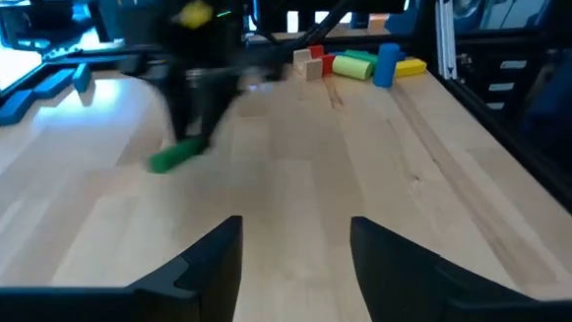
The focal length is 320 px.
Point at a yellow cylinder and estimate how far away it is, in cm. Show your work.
Position in the image: (356, 69)
Endpoints: (333, 63), (371, 72)
Size in the image = sqrt((371 - 333)^2 + (72 - 63)^2) = 39 px
Physical size: about 6.5 cm
Depth = focal length * physical size / size in the image = 320 * 6.5 / 39 = 53.3 cm
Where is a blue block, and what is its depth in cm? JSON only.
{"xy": [11, 113], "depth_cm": 46.5}
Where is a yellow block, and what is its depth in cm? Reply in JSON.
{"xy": [411, 67], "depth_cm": 51.9}
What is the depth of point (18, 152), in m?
0.41
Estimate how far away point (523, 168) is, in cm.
33.9
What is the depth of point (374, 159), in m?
0.36
